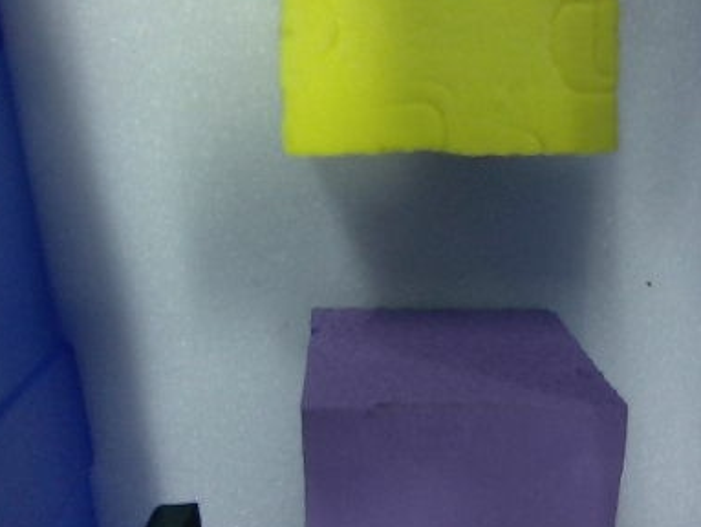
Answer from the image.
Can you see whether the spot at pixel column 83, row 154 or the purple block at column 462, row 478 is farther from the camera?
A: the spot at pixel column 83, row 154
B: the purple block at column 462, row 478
A

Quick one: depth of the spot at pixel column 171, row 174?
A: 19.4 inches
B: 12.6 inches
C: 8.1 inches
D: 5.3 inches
C

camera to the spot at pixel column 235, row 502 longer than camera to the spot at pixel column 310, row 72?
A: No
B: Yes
B

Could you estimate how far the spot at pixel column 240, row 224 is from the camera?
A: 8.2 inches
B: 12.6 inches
A

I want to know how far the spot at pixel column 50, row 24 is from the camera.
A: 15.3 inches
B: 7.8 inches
B

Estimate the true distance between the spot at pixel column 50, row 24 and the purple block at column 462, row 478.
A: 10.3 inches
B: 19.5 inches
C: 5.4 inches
C

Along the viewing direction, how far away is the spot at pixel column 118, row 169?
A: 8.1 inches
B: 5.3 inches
A

